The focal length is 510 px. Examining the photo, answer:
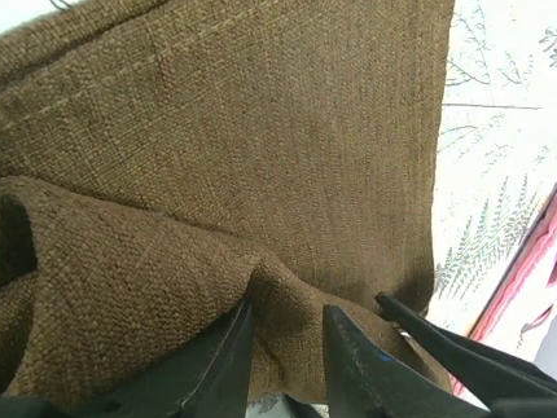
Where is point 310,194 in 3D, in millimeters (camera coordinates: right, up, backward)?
(10, 4, -167)

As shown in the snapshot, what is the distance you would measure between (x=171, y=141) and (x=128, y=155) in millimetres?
11

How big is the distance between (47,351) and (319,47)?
0.335 ft

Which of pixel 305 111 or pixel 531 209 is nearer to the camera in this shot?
pixel 305 111

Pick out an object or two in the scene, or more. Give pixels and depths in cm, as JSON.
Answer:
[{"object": "napkin", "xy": [272, 105], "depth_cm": 14.0}]

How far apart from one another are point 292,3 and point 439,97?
0.300ft

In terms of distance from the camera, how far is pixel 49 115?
10.0cm

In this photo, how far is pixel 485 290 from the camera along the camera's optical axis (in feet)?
1.26

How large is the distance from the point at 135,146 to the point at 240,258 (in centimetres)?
4.0

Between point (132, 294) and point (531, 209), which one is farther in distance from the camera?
point (531, 209)

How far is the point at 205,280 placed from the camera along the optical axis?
0.399 ft

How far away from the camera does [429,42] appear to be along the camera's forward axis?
0.585ft

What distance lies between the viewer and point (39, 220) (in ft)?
0.32

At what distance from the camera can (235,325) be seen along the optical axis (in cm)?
11.8

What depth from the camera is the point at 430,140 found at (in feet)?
0.68

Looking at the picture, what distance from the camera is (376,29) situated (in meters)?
0.16

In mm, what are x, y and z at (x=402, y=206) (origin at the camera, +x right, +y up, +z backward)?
(53, 1, -218)

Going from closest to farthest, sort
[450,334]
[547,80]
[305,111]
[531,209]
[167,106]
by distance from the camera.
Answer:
[167,106], [305,111], [450,334], [547,80], [531,209]
